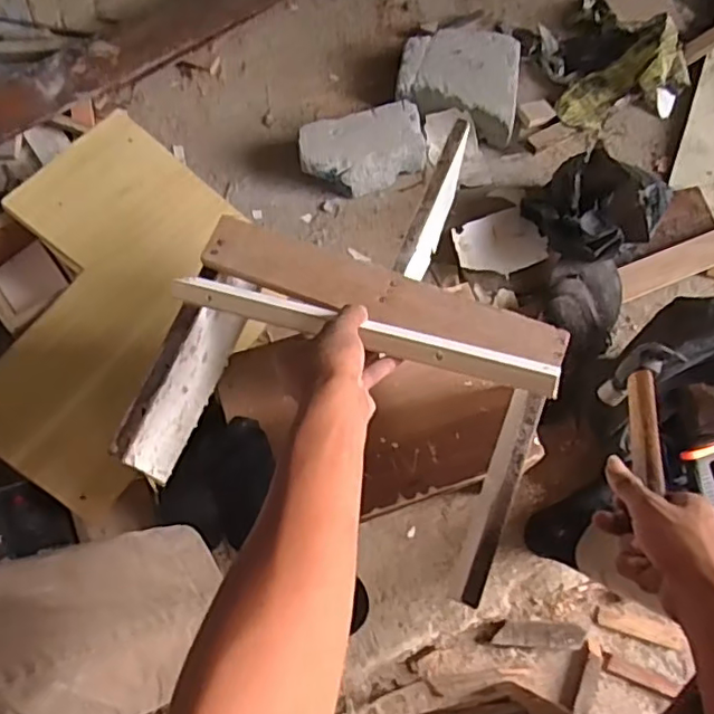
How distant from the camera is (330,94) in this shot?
114.8 cm

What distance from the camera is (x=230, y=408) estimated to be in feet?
2.427

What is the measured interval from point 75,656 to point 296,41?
1089mm

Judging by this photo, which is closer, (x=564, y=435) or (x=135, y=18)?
(x=564, y=435)

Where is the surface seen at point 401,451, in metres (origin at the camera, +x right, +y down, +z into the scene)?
(0.049, 0.104, 0.721)

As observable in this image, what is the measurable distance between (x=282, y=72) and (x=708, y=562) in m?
1.061

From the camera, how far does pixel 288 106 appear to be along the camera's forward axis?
3.797ft

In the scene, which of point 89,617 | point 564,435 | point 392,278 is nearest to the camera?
point 89,617

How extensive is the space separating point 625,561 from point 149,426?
419 millimetres

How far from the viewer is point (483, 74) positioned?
110.6 centimetres

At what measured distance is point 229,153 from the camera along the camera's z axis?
1126mm

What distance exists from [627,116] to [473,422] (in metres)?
0.723

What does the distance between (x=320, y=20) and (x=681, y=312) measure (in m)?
0.842

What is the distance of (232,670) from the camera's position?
29.6 cm

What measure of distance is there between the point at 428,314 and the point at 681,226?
64.3cm

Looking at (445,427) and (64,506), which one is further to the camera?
(64,506)

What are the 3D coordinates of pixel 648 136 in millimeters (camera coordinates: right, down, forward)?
(500, -378, 1129)

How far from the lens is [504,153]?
3.627 feet

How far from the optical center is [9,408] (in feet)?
2.734

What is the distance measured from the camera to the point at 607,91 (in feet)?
3.654

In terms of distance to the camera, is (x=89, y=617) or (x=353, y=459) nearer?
(x=353, y=459)

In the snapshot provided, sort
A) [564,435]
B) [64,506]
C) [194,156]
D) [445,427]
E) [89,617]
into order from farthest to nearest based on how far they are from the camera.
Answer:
[194,156] → [564,435] → [64,506] → [445,427] → [89,617]

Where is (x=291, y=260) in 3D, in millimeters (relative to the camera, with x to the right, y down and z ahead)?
(-62, -90, 618)
